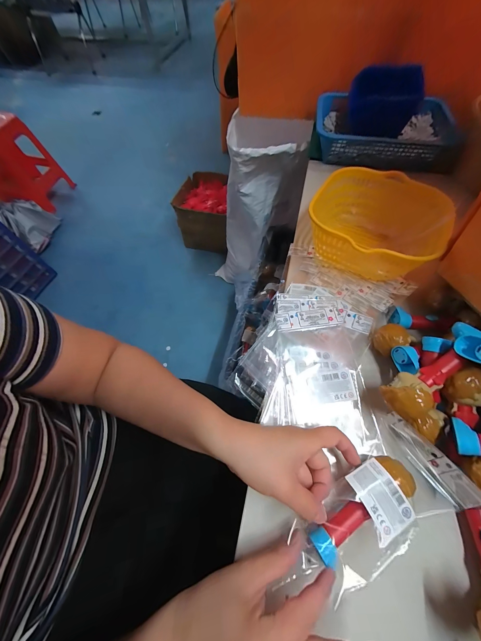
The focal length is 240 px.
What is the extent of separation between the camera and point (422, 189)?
0.378m

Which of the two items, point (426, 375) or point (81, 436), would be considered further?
point (81, 436)

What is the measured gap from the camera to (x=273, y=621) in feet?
0.588

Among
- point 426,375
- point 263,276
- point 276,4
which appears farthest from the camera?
point 263,276

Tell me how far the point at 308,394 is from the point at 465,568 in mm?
217

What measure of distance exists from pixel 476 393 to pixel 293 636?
0.893ft

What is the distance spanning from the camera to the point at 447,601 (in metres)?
0.229

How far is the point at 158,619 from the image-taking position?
0.208m

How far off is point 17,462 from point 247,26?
738 mm

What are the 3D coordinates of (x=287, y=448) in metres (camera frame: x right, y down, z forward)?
(0.044, 0.120, 0.222)

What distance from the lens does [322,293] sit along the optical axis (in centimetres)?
37.7

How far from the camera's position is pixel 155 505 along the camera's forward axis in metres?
0.368

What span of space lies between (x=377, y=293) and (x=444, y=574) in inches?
12.82

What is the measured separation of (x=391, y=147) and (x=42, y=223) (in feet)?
5.677

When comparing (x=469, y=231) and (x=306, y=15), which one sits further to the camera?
(x=306, y=15)

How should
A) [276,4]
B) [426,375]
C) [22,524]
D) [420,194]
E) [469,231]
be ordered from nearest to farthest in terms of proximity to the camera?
[22,524] → [426,375] → [469,231] → [420,194] → [276,4]

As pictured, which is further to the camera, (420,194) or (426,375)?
(420,194)

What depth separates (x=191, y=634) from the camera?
187 millimetres

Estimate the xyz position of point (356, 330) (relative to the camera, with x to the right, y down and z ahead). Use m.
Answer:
(0.170, 0.014, 0.347)

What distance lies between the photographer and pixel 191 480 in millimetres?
393

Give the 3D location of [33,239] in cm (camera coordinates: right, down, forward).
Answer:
(-117.0, -45.7, 134.1)

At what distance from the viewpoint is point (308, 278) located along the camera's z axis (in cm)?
39.4

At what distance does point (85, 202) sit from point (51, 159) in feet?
1.337
